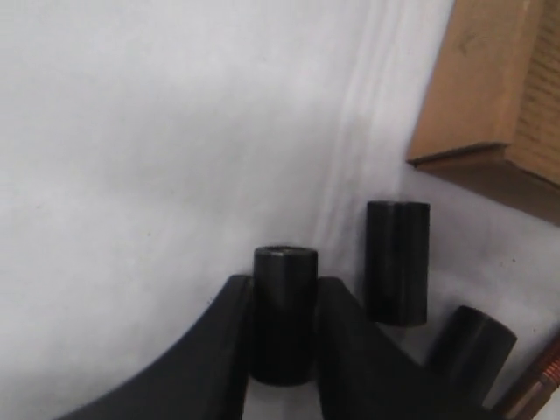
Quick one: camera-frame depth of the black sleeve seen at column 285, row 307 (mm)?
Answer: The camera is 109 millimeters from the black sleeve seen at column 285, row 307.
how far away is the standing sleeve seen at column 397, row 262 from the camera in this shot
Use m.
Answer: The depth is 0.118 meters.
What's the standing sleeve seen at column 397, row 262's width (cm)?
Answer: Something like 1.7 centimeters.
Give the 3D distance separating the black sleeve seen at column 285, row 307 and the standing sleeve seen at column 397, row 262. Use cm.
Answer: My estimate is 3.4 centimeters.
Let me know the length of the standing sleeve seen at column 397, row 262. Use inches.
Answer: Best guess, 1.3 inches.
